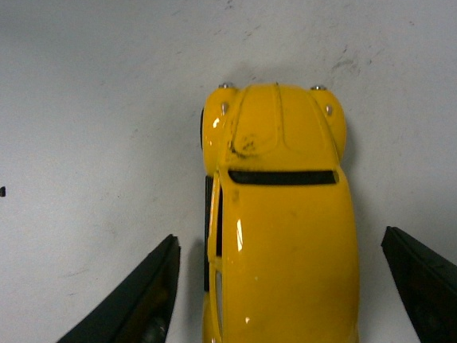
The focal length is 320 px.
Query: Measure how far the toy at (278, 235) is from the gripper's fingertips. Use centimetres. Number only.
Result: 1.8
